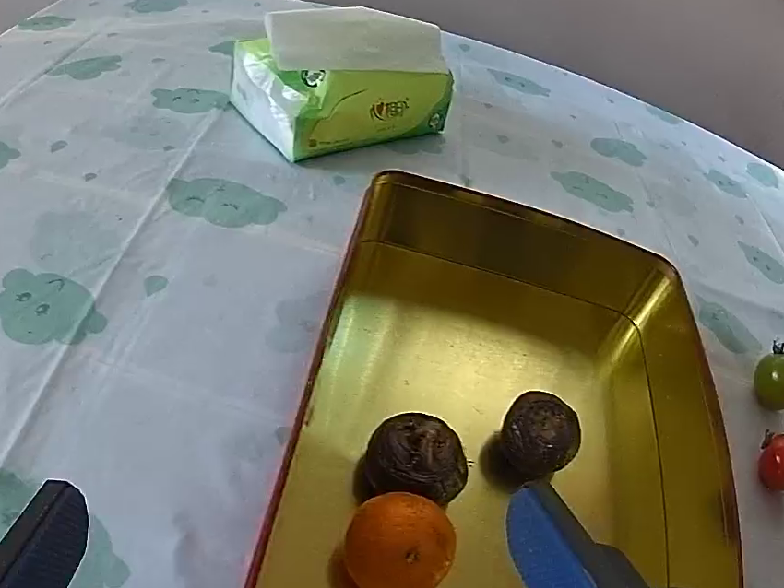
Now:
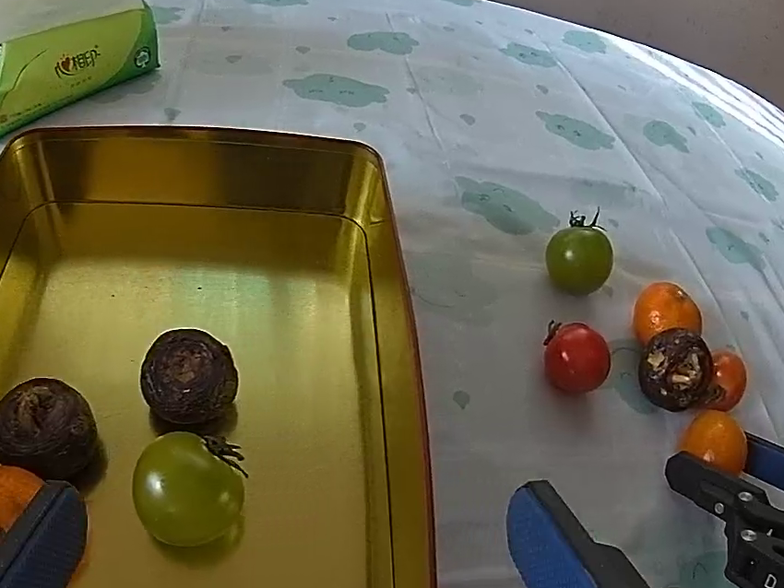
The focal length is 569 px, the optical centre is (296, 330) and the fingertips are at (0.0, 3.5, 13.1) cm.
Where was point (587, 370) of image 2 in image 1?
out of view
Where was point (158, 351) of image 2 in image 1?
[523, 407]
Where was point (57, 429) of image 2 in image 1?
[449, 464]
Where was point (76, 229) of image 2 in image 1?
[396, 272]
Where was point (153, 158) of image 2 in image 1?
[485, 226]
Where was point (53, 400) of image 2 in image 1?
[443, 437]
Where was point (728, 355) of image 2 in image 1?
out of view
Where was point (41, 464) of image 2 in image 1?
[436, 497]
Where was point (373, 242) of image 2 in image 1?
[652, 344]
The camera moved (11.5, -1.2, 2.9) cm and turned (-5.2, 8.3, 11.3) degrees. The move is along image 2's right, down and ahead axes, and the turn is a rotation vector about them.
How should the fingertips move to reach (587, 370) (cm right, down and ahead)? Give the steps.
Same point in image 1: out of view, so can't triangulate
Depth by eye ≈ 22.3 cm
Right of the camera ≈ 12.6 cm
Down from the camera ≈ 1.7 cm
From the fingertips = (right, down, depth) - fingertips = (12.6, 1.7, 22.3) - (0.0, 3.5, 13.1) = (12.6, -1.8, 9.2) cm
Is that point where the fingertips would close? no
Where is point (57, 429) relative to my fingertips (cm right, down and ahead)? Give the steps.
Same point in image 1: (449, 464)
Lens distortion: too large to triangulate
Depth by eye ≈ 18.0 cm
Right of the camera ≈ -8.2 cm
Down from the camera ≈ 3.4 cm
From the fingertips = (right, down, depth) - fingertips = (-8.2, 3.4, 18.0) - (0.0, 3.5, 13.1) = (-8.2, -0.1, 4.9) cm
Is that point where the fingertips would close? no
